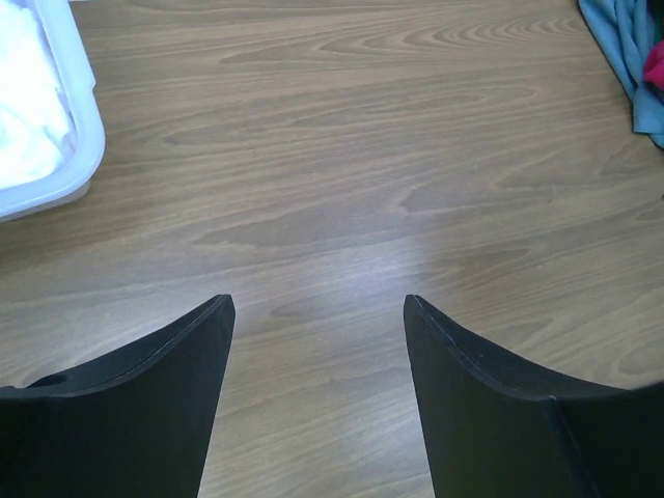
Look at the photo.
nearer item, the point at (128, 407) vs the point at (237, 56)	The point at (128, 407).
the point at (12, 146) to the point at (254, 257) dist	17.8 centimetres.
the point at (49, 205) camera range	30.6 centimetres.
lens-to-point at (254, 257) distance	34.8 centimetres.
real distance the point at (49, 205) to the point at (237, 56)	20.7 centimetres.
